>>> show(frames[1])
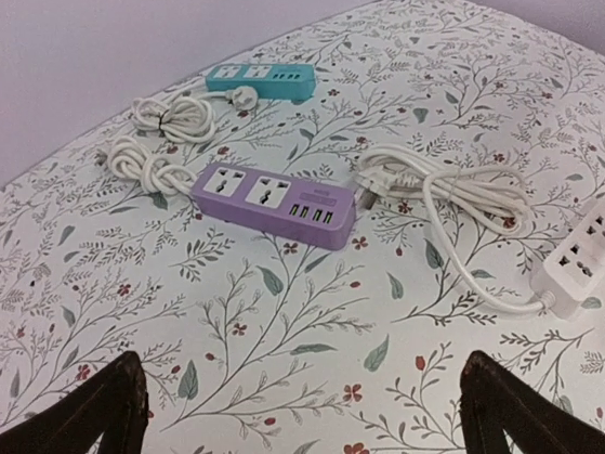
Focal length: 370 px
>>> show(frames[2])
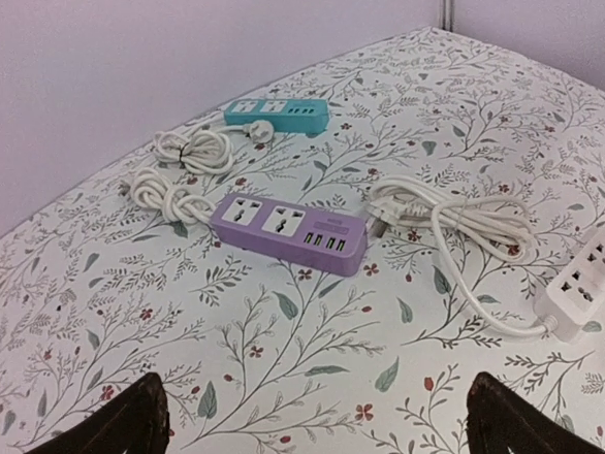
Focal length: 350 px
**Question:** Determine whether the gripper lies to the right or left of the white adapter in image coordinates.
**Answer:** Left

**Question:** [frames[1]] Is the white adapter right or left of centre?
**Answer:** Right

